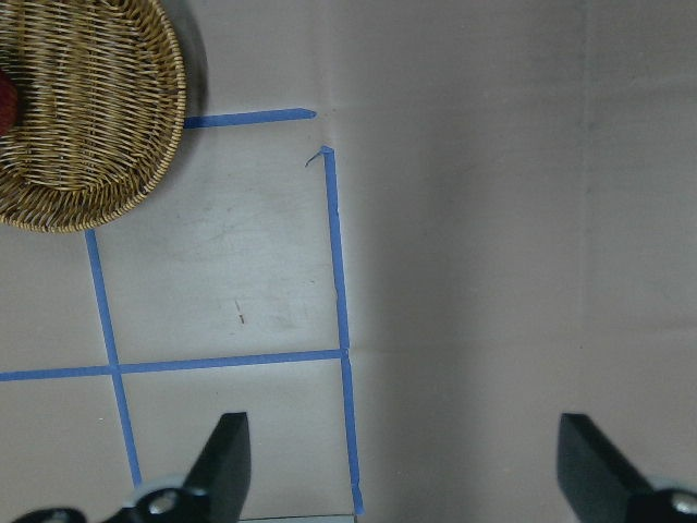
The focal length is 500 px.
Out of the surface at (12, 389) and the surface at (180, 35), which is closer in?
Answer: the surface at (180, 35)
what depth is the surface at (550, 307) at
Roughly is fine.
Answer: 500 mm
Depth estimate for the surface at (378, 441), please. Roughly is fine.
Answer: 530 mm
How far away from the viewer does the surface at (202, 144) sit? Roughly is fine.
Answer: 466 mm
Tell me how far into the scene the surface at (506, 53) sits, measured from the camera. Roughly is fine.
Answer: 452 mm
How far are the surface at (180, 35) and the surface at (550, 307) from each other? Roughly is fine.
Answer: 431 mm
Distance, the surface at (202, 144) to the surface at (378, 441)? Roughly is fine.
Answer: 347 mm
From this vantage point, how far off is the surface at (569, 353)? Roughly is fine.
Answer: 510 mm
